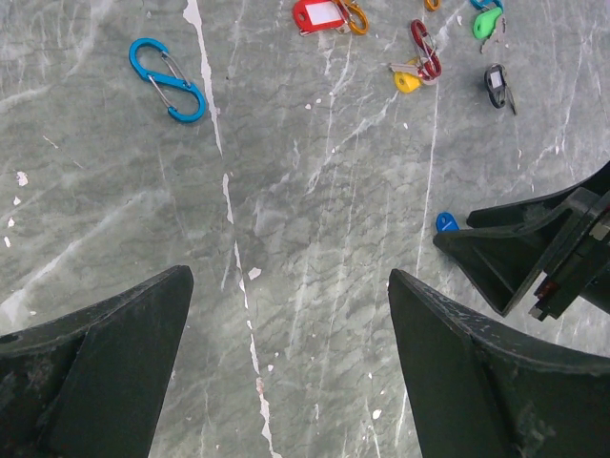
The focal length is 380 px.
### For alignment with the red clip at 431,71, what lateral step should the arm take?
Right: 105 mm.

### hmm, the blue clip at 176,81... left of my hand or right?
Left.

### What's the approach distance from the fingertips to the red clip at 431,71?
Approx. 229 mm.

